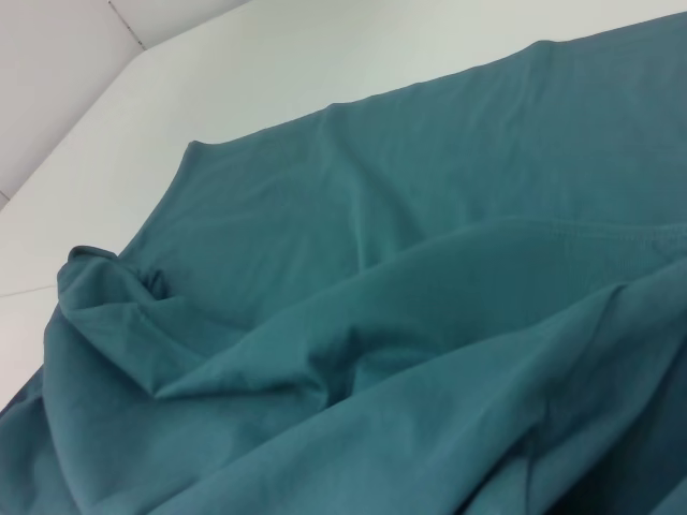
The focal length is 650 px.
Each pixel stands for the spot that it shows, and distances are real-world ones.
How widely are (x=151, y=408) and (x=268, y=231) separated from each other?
171 mm

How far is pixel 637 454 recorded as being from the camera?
25.7cm

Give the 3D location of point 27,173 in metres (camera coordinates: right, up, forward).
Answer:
(-0.495, 0.133, 1.008)

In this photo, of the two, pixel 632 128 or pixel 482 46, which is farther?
pixel 482 46

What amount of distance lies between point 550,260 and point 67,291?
334mm

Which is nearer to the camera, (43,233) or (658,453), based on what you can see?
(658,453)

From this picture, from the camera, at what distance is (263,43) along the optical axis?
0.852 m

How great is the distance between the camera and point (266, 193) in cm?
55.5

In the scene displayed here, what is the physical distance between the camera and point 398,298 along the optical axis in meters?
0.345

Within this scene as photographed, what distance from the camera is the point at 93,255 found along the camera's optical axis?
53.2 cm

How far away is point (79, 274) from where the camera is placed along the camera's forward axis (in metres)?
0.495

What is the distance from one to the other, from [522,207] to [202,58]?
2.307ft

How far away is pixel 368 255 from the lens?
0.410 metres

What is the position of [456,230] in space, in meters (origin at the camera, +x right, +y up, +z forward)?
(0.065, 0.018, 0.393)

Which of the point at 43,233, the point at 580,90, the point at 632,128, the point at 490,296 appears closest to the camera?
the point at 490,296

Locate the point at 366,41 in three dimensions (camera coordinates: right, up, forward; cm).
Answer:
(1.7, 22.8, 68.0)

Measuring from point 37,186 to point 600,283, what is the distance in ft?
2.771

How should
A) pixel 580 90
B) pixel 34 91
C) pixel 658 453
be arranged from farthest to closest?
pixel 34 91
pixel 580 90
pixel 658 453

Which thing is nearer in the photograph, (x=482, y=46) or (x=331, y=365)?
(x=331, y=365)

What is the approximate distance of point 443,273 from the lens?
0.350 metres

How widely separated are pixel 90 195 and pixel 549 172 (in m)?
0.585

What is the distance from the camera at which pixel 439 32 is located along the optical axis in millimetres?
605

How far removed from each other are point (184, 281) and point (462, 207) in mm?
236
